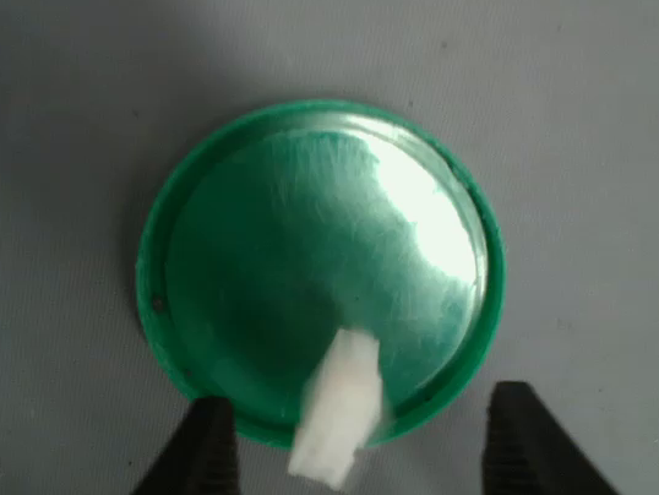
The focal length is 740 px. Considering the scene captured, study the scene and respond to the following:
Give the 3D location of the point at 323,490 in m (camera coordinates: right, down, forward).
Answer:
(-0.001, 0.064, 0.197)

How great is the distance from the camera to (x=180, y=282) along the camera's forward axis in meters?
0.176

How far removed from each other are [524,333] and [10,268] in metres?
0.126

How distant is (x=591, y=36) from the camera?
17.2cm

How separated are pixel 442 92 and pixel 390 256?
40 millimetres

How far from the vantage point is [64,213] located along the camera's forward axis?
0.172 meters

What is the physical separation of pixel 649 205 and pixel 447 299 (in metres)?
0.054

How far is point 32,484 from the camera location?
189mm

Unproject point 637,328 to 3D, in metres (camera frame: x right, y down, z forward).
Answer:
(0.078, 0.021, 0.191)

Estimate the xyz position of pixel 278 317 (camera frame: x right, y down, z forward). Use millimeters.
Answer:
(-12, 17, 180)

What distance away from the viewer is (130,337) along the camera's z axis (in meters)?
0.181

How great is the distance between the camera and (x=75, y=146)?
0.169 m

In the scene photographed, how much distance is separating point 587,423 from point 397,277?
67 mm

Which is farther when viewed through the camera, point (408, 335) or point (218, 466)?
point (408, 335)

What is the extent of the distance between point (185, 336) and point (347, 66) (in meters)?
0.074

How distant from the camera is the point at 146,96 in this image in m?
0.167

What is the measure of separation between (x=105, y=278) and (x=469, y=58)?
0.325 ft

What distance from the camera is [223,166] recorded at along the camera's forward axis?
0.560 feet

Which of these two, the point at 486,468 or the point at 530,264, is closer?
the point at 486,468

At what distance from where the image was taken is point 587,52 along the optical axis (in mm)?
173

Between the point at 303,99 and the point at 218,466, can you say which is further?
the point at 303,99
